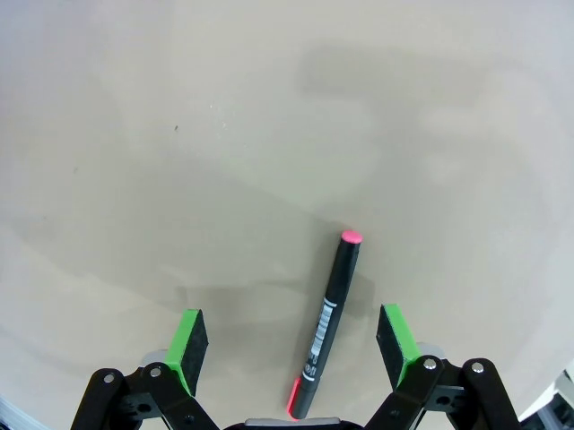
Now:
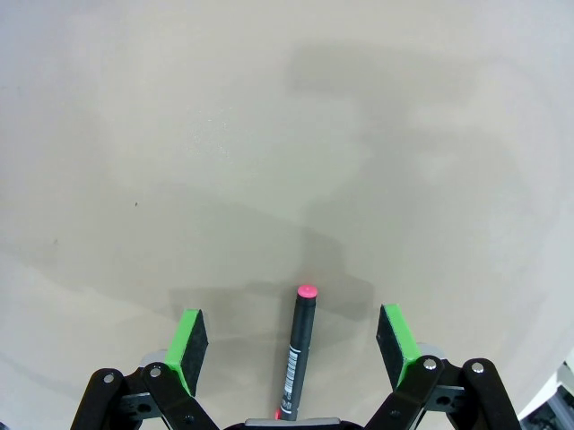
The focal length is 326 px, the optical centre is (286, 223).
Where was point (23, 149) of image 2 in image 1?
[56, 68]
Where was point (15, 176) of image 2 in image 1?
[41, 98]
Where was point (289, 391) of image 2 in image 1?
[315, 354]
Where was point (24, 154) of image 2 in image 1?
[56, 73]
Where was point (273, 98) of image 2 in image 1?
[337, 30]
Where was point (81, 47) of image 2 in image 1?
out of view
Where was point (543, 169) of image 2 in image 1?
out of view
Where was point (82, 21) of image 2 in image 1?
out of view
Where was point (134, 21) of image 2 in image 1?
out of view
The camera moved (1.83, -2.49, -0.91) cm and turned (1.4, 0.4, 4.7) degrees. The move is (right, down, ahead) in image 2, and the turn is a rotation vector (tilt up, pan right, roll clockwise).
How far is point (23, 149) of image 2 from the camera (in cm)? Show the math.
Same point in image 1: (56, 68)
Lens distortion: too large to triangulate
Estimated depth ≈ 12.8 cm
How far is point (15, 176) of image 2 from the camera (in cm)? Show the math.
Same point in image 1: (41, 98)
Lens distortion: too large to triangulate
Estimated depth ≈ 13.3 cm
